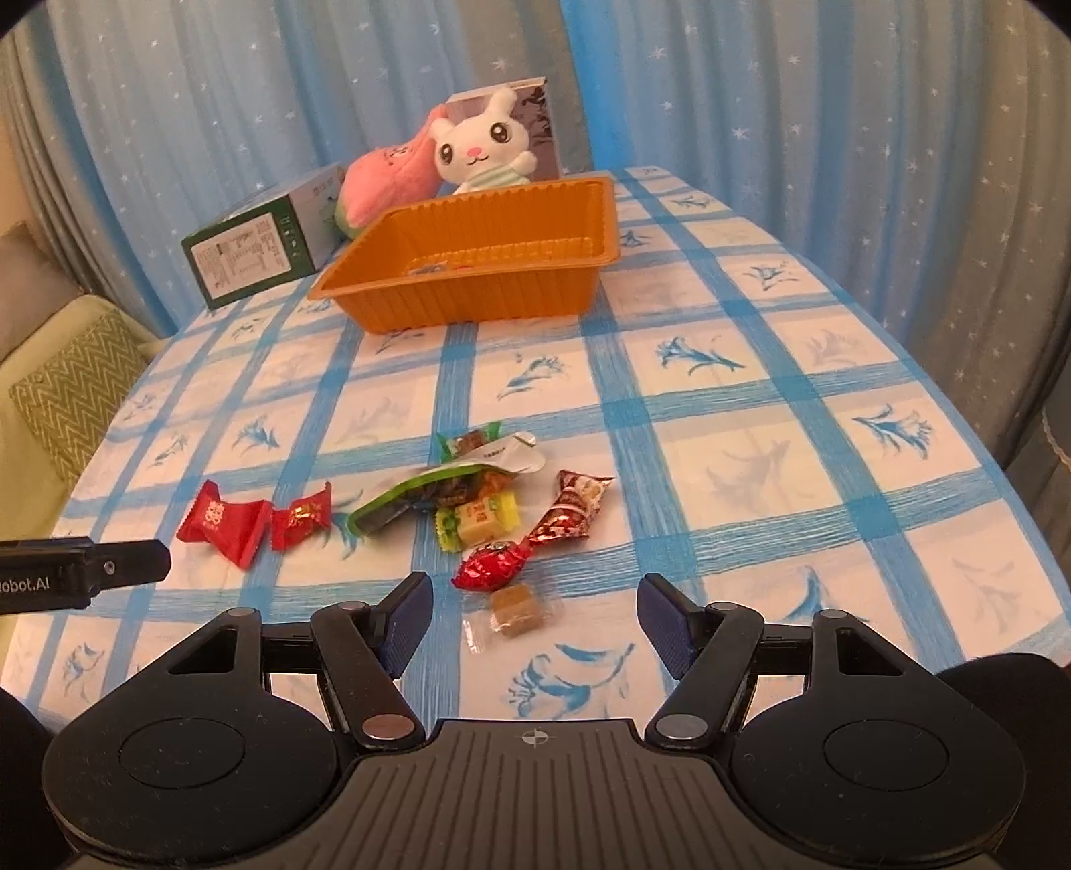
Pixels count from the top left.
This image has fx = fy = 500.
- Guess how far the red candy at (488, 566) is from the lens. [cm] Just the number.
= 23.0
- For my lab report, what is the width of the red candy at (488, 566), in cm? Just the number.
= 2.1
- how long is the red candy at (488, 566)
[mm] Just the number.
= 39
